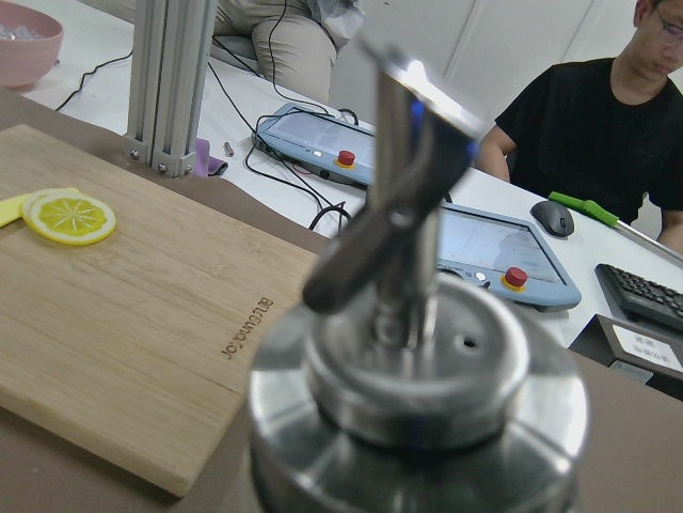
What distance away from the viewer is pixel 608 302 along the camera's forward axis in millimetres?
800

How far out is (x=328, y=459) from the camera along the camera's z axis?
0.415 feet

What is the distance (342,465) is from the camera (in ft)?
0.410

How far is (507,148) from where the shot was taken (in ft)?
4.735

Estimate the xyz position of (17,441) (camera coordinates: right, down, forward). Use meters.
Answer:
(-0.173, 0.099, 0.261)

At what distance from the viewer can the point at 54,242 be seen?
0.363 m

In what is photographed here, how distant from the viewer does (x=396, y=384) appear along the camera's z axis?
13.0 centimetres

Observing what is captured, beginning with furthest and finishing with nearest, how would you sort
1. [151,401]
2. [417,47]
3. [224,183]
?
[417,47] > [224,183] > [151,401]

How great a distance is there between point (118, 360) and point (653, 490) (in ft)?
1.292

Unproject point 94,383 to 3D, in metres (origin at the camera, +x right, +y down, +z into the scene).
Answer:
(-0.143, 0.074, 0.284)

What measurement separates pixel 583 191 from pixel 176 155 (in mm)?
1216

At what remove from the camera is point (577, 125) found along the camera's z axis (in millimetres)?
1328

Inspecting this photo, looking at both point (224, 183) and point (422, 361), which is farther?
point (224, 183)

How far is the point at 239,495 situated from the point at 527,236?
2.264ft

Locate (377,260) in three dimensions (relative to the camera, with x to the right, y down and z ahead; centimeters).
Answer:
(0.9, 0.1, 12.4)

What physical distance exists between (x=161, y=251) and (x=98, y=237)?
0.151 ft

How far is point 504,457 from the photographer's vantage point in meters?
0.124

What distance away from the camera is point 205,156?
2.374 ft

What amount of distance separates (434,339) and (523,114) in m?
1.432

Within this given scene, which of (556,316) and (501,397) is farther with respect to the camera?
(556,316)

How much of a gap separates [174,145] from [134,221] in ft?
0.364

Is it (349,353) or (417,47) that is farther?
(417,47)

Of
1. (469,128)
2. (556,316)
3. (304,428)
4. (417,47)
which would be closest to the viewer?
(469,128)
